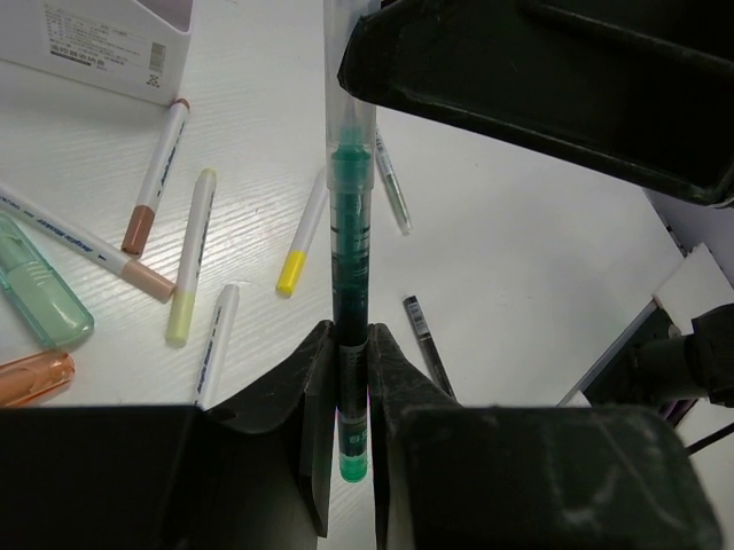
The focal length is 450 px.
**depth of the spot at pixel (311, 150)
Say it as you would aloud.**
Fifteen inches.

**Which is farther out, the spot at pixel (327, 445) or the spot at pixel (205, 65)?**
The spot at pixel (205, 65).

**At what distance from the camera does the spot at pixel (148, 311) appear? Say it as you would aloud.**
Eleven inches.

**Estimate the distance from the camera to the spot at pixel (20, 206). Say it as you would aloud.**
Ten inches.

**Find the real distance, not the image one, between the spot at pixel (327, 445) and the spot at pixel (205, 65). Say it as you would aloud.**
Thirteen inches.

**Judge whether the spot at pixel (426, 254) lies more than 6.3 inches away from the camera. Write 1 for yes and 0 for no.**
1

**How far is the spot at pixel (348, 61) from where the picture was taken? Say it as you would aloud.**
Three inches.

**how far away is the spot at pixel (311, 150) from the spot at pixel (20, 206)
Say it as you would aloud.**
Eight inches.

